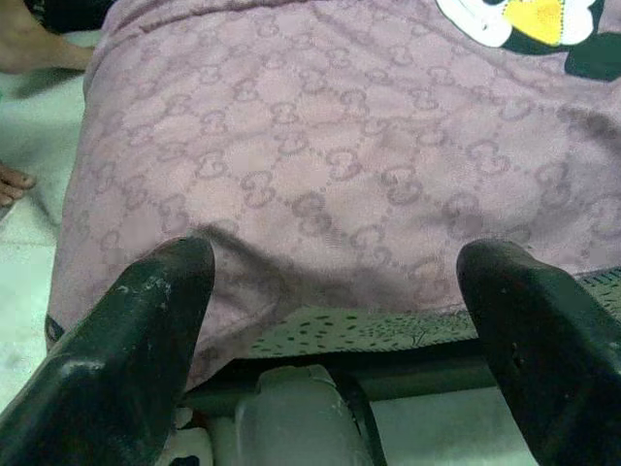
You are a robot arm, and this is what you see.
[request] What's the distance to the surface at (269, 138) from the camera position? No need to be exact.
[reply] 0.17 metres
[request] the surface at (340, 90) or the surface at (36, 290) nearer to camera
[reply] the surface at (340, 90)
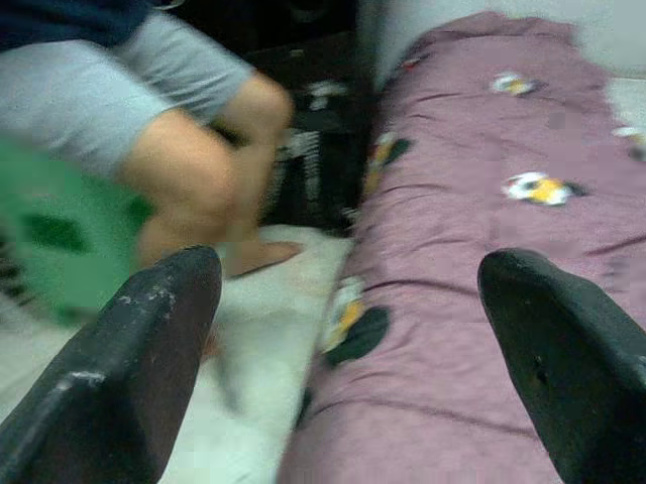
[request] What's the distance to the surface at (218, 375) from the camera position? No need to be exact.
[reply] 0.95 metres
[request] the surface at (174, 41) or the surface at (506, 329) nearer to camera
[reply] the surface at (506, 329)
